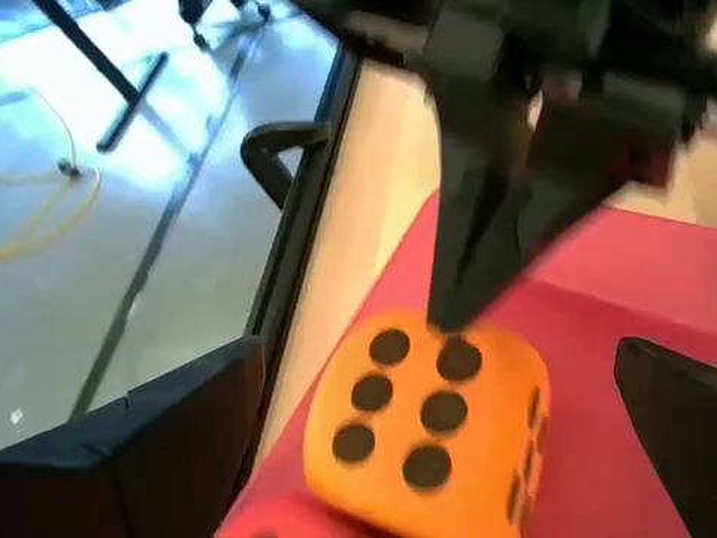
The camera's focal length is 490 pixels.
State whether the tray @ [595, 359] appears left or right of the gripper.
right
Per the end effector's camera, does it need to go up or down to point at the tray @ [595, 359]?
down
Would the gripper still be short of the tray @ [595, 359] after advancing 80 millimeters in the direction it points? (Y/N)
Y
